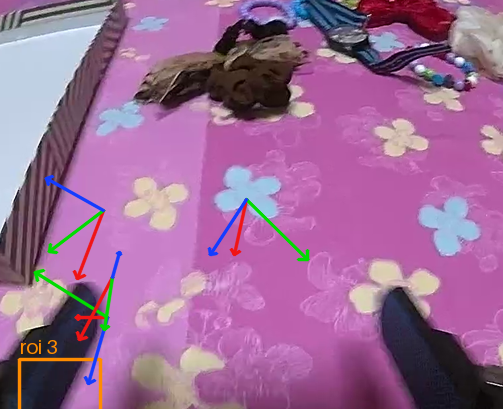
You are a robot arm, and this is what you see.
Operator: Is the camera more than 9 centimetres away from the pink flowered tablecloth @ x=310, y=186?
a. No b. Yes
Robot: b
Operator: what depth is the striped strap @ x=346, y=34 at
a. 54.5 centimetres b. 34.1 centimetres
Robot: b
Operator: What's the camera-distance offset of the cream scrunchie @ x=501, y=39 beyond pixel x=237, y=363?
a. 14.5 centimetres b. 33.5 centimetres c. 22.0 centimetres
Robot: a
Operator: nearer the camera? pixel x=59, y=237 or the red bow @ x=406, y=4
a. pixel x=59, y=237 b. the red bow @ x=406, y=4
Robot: a
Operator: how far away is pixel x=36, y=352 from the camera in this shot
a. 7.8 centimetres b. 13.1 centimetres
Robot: a
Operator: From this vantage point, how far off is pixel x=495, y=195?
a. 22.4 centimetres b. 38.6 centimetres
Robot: a
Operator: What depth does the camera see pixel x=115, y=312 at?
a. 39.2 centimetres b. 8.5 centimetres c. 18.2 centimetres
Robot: c
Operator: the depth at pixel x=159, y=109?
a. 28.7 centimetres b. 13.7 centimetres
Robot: a
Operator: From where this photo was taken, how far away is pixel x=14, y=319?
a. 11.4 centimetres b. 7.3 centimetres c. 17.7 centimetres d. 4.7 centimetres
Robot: c
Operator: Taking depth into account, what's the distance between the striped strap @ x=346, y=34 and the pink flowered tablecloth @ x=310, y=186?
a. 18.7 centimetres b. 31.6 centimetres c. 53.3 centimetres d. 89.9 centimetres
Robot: a
